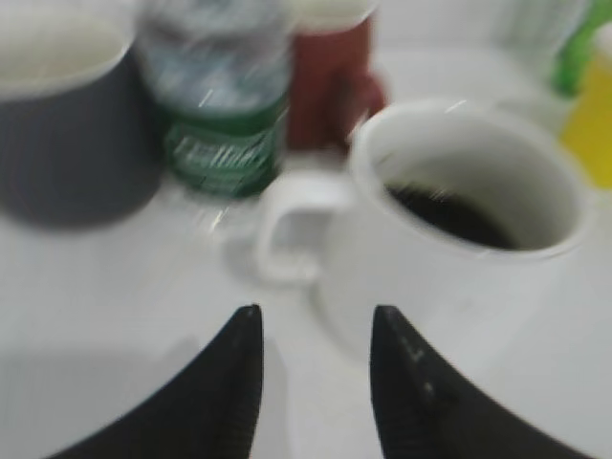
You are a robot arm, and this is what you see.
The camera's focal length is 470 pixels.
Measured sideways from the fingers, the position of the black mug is 3.7 inches left.
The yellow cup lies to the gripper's right.
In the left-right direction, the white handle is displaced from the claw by 0.2 inches left.
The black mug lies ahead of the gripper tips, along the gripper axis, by 3.5 inches.
